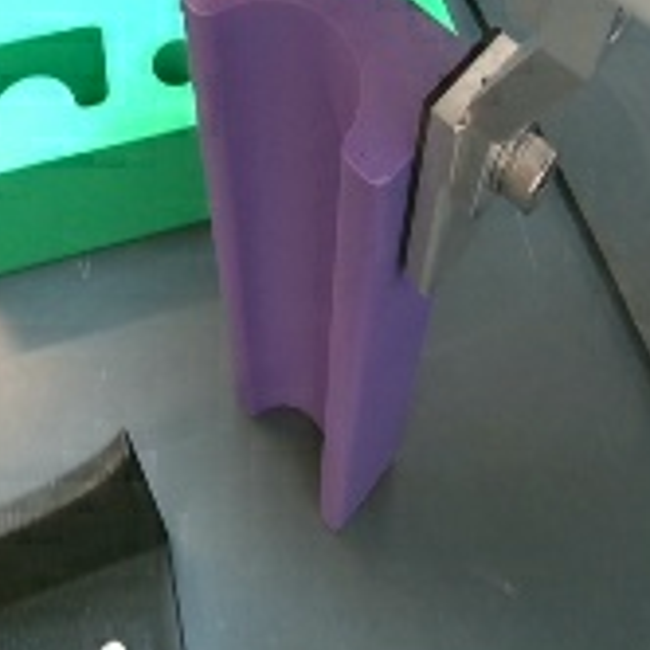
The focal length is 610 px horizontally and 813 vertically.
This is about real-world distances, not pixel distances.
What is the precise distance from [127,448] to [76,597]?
2.92 inches

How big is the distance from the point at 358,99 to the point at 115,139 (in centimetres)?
14.1

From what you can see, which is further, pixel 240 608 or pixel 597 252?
pixel 597 252

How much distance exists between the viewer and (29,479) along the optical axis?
23.5cm

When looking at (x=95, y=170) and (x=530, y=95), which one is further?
(x=95, y=170)

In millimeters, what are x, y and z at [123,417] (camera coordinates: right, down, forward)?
(-82, 28, 247)

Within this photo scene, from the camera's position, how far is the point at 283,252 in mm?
191

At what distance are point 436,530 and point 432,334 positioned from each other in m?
0.064

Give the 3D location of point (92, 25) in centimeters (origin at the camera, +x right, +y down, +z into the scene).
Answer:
(-10.4, -10.0, 26.0)

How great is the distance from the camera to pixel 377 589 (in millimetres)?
231

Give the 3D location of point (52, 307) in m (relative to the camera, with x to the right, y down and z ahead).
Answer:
(-0.119, -0.006, 0.263)

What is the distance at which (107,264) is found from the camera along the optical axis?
273mm

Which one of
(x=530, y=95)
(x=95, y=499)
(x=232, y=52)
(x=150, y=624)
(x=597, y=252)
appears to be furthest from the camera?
(x=597, y=252)

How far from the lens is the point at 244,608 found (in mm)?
225

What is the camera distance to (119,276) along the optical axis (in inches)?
10.68

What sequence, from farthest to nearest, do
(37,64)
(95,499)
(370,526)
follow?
(37,64)
(370,526)
(95,499)

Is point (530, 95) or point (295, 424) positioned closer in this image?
point (530, 95)

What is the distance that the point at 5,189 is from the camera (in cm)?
23.4

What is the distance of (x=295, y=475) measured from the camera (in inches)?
9.60

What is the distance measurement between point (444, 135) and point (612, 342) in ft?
0.658

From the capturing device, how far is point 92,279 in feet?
0.884

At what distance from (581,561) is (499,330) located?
0.077 metres

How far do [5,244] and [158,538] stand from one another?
11.9 centimetres
